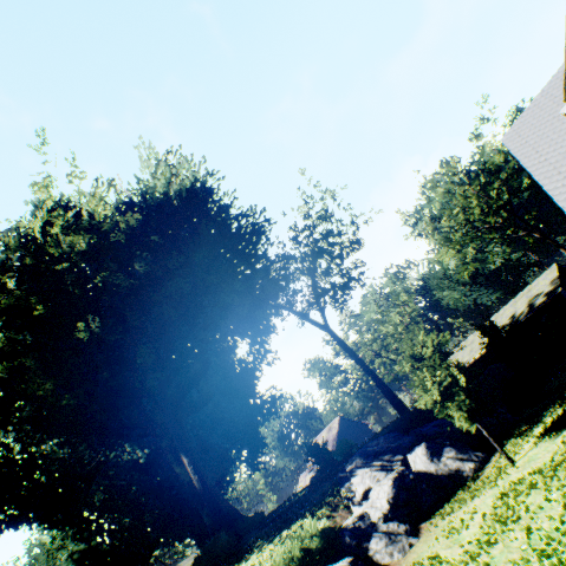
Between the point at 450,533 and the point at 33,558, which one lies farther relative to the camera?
the point at 33,558

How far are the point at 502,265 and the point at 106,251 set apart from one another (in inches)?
2895

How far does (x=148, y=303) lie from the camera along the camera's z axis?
2802 cm

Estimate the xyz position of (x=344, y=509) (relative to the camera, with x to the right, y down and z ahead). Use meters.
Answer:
(2.38, 8.82, 14.32)

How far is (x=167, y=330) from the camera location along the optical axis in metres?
28.1

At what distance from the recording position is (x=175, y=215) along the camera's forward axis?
26.4m

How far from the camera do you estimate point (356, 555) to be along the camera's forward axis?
37.2 feet

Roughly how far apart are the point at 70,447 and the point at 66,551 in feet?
63.6

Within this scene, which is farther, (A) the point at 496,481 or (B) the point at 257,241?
(B) the point at 257,241

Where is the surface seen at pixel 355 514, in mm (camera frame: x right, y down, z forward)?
(2618, 8444, 13414)

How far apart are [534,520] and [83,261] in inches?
927

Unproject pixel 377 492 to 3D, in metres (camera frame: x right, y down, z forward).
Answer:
(3.48, 7.73, 13.62)

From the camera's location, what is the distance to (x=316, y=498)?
16536 mm

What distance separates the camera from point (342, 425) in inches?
2710

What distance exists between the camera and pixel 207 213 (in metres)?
28.0

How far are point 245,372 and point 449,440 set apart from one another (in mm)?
26585

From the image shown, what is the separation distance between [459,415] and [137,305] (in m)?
21.3

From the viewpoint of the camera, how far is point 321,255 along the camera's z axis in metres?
28.6

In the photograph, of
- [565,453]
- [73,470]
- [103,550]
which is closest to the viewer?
[565,453]

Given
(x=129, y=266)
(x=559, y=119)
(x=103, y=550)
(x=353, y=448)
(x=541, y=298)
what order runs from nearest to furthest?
(x=559, y=119) < (x=353, y=448) < (x=129, y=266) < (x=103, y=550) < (x=541, y=298)

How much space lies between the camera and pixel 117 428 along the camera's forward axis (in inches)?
991

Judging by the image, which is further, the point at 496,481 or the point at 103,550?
the point at 103,550

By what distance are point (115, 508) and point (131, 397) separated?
719 inches
